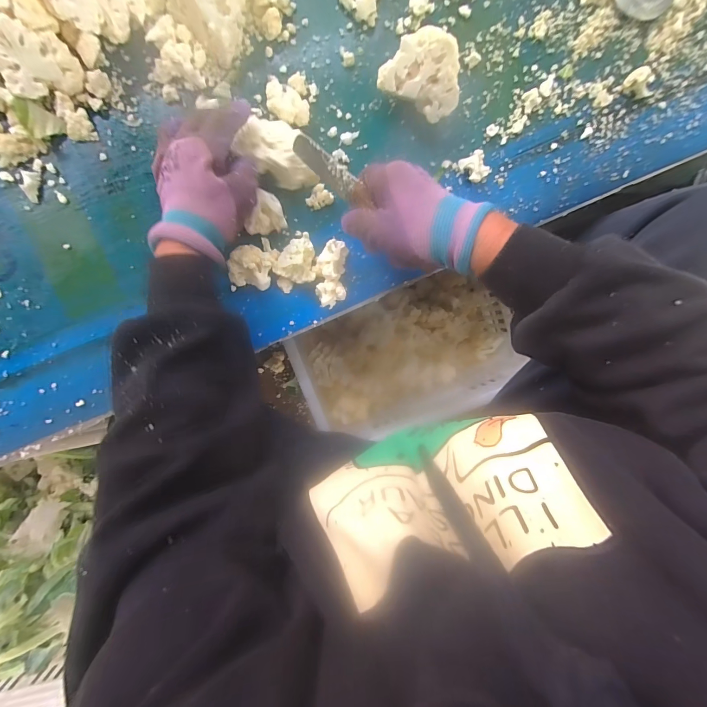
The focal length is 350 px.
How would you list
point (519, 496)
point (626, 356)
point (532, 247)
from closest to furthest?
point (519, 496) < point (626, 356) < point (532, 247)

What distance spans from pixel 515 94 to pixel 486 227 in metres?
0.218

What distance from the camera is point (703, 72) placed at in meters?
0.360

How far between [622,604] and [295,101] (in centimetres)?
42.4

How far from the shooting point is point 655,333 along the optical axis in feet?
0.677

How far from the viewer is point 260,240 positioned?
36.3 centimetres

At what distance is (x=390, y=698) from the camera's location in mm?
139

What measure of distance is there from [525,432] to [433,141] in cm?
30.2

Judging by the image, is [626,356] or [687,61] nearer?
[626,356]

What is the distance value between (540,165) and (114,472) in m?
0.475

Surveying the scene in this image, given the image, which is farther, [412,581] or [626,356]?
[626,356]

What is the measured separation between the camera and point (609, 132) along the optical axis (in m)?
0.363

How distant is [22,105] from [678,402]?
0.554m

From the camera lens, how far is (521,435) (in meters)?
0.225

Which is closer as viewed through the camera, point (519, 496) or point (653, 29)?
point (519, 496)

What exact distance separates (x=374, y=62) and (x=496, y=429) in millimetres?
367

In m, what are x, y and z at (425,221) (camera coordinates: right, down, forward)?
(0.053, -0.098, 0.261)

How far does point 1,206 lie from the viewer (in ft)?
1.118

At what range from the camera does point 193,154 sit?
278 millimetres

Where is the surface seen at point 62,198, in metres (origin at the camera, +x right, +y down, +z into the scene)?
(-0.287, -0.153, 0.346)

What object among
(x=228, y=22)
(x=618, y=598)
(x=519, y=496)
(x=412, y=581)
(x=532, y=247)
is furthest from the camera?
(x=228, y=22)

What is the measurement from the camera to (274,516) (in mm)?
255

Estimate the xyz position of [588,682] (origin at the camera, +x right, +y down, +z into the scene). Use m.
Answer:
(0.087, 0.122, 0.130)
